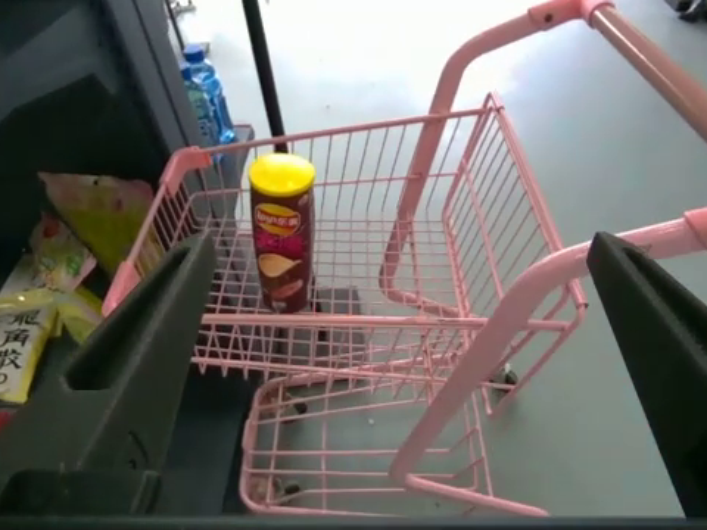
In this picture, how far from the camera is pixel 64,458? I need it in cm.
6.7 cm
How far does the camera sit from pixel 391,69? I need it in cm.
225.2 cm
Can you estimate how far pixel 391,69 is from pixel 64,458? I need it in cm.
238.8 cm
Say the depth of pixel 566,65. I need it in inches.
85.2 in
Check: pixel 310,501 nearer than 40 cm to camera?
no
